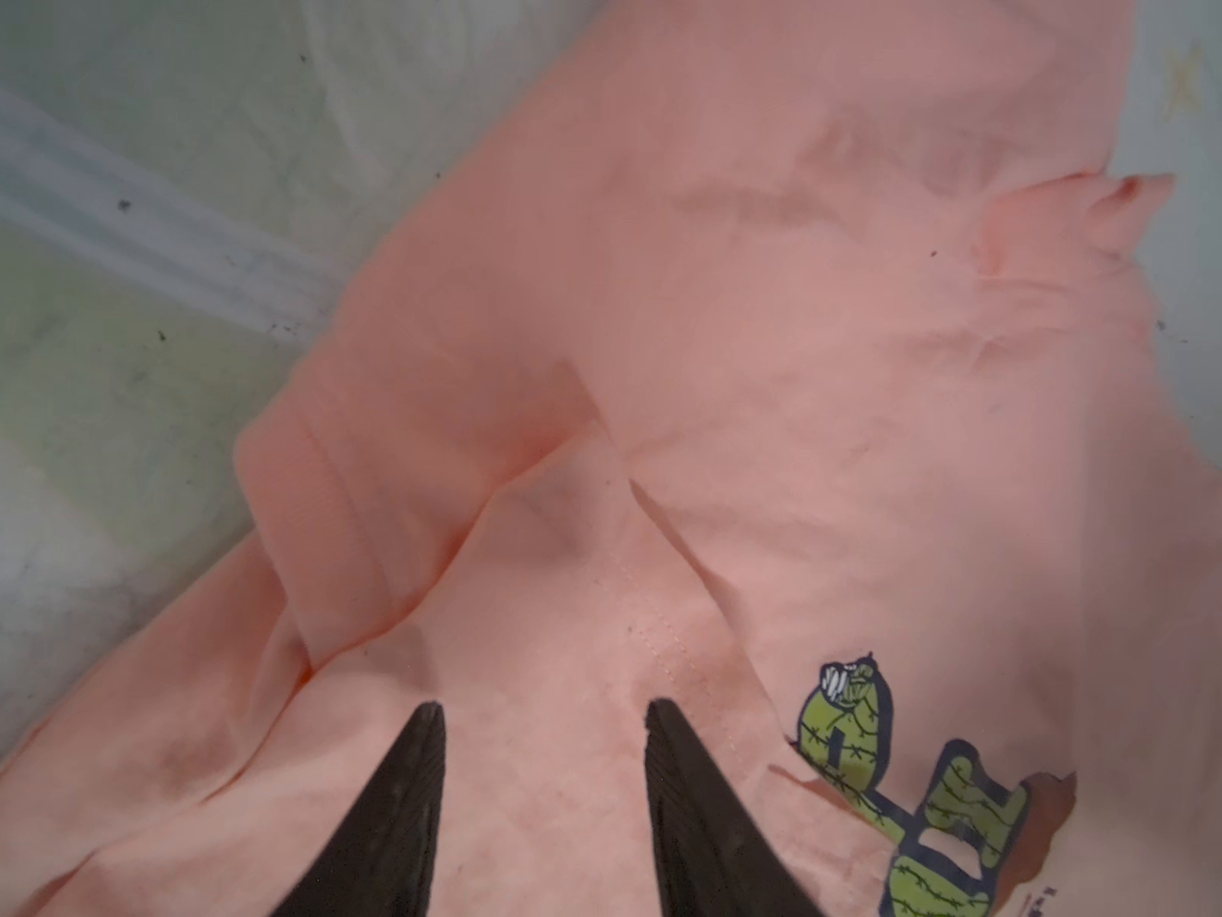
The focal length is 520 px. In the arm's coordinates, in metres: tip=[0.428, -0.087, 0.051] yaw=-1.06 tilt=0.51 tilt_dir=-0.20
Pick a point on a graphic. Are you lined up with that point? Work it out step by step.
Graphic: pixel (1007, 823)
Going straight down, the gripper lands at: (498, 658)
Offset right in the image ~ 0.223 m
Offset up in the image ~ -0.109 m
Image right, in the arm's axes = (cos(yaw), sin(yaw)) = (cos(-1.06), sin(-1.06)) = (0.489, -0.872)
Image up, in the arm's axes = (-sin(yaw), cos(yaw)) = (0.872, 0.489)
Move = offset right * image right + offset up * image up = 0.223 * (0.489, -0.872) + (-0.109) * (0.872, 0.489) = (0.014, -0.248) m
Target = tip + move = (0.428, -0.087) + (0.014, -0.248) = (0.442, -0.335) m
Distance to move = sqrt(0.014**2 + (-0.248)**2) = 0.248 m
Lined up (within 0.02 m)? 0.248 >= 0.02, so no
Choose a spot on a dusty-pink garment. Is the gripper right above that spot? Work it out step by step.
Dusty-pink garment: pixel (727, 415)
Going straight down, the gripper lands at: (498, 658)
Offset right in the image ~ 0.068 m
Offset up in the image ~ 0.054 m
Image right, in the arm's axes = (cos(yaw), sin(yaw)) = (cos(-1.06), sin(-1.06)) = (0.489, -0.872)
Image up, in the arm's axes = (-sin(yaw), cos(yaw)) = (0.872, 0.489)
Move = offset right * image right + offset up * image up = 0.068 * (0.489, -0.872) + 0.054 * (0.872, 0.489) = (0.080, -0.033) m
Target = tip + move = (0.428, -0.087) + (0.080, -0.033) = (0.508, -0.120) m
Distance to move = sqrt(0.080**2 + (-0.033)**2) = 0.087 m
Lined up (within 0.02 m)? 0.087 >= 0.02, so no
